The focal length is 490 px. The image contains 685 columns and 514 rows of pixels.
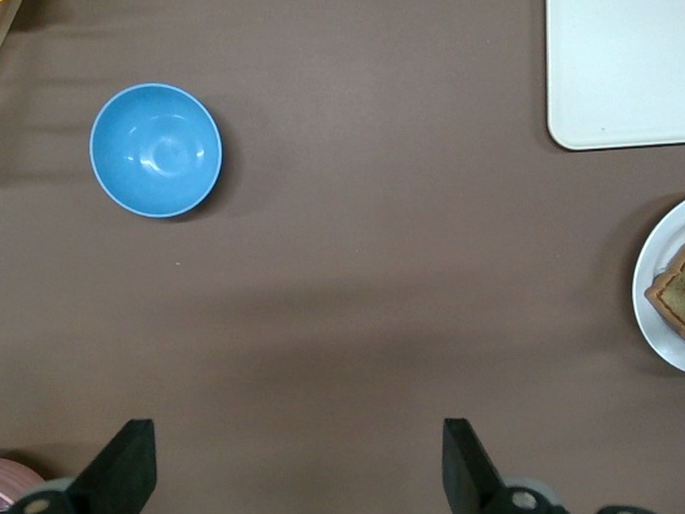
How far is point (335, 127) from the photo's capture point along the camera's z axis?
53.8cm

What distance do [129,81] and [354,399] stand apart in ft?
1.457

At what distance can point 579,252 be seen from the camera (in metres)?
0.568

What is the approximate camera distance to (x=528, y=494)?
0.347 feet

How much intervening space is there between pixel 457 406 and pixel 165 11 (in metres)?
0.557

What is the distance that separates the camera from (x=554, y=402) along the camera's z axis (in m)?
0.594

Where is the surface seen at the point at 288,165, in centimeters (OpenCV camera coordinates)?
(-6.0, -10.2, 54.2)

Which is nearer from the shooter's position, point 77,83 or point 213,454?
point 77,83

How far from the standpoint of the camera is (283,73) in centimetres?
52.7

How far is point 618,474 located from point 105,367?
63.7 centimetres

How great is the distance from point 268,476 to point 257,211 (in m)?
0.323

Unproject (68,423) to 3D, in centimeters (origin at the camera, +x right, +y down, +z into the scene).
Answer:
(-32.9, 20.0, 57.8)

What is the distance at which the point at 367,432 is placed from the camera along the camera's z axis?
23.27 inches

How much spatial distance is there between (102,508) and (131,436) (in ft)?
0.071

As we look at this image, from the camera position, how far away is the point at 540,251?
0.566 m

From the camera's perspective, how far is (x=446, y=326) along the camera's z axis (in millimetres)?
575

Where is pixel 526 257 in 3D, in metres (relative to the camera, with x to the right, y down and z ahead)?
(0.212, 0.000, 0.567)

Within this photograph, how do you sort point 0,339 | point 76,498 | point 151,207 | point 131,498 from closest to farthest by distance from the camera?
point 76,498
point 131,498
point 151,207
point 0,339

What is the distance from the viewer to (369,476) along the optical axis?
599mm

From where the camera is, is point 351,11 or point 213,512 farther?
point 213,512

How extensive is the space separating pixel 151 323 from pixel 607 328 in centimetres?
53.6

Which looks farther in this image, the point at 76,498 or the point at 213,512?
the point at 213,512

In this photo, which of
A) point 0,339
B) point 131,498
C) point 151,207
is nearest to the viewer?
point 131,498
